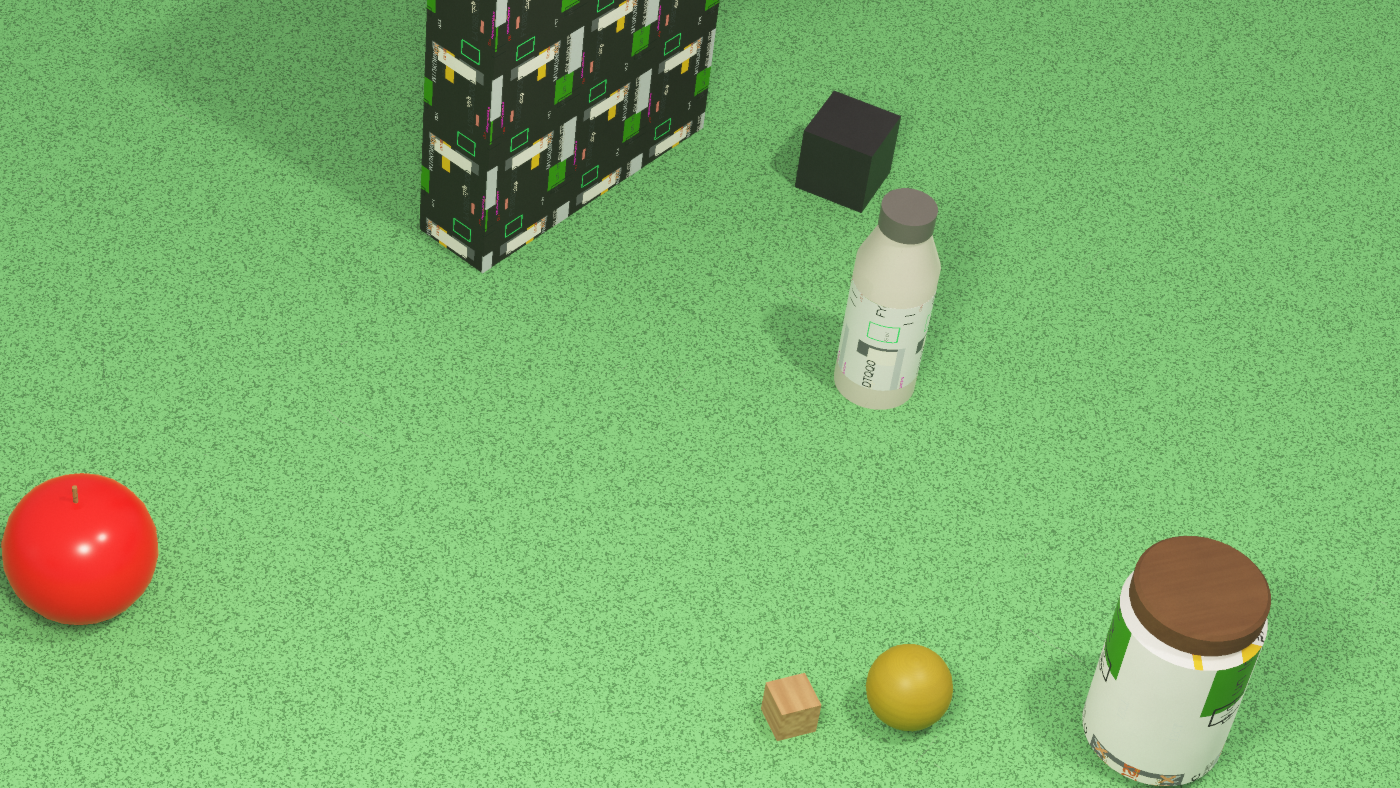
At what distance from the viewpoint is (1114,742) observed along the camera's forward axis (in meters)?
1.307

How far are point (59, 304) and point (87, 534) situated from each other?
23.8cm

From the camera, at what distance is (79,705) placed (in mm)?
1291

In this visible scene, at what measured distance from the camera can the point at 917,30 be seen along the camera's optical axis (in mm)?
1732

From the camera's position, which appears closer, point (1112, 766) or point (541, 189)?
point (1112, 766)

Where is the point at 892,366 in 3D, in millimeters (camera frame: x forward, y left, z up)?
(1462, -105, 15)

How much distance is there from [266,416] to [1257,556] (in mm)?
535

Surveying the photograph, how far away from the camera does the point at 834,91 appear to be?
1608 millimetres

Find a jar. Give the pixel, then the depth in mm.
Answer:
[1177, 660], 1251 mm

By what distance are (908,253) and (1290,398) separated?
263 millimetres

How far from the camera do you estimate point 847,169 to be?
5.196 feet

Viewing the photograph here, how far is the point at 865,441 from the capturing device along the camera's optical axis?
1467 millimetres

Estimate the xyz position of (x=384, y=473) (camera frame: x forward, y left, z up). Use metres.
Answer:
(1.416, 0.166, -0.042)

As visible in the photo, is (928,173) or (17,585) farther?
(928,173)

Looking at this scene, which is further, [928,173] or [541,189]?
[928,173]

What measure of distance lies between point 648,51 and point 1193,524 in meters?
0.408

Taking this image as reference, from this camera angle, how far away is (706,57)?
1.596 m

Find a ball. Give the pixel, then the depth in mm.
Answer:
(909,687), 1301 mm

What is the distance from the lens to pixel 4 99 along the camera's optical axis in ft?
5.237
